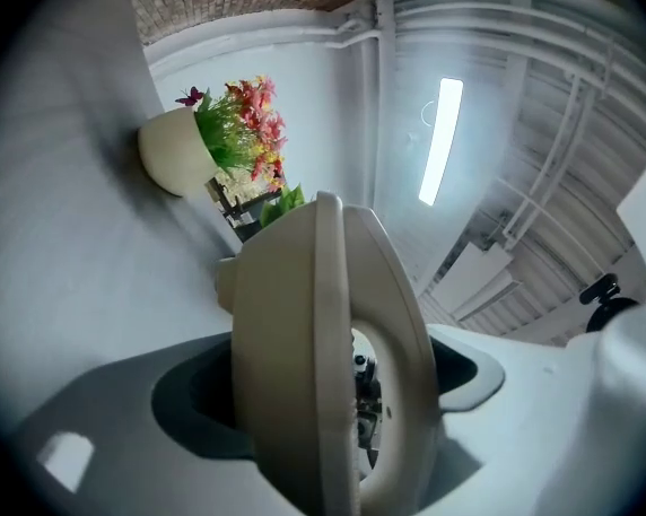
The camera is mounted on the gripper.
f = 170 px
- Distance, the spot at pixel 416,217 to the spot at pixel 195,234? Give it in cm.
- They're about 282.9 cm apart.
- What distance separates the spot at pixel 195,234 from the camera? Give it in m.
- 0.242 m or so.
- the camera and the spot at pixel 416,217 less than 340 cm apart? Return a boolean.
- true
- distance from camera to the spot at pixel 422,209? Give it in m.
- I'd say 2.238 m.
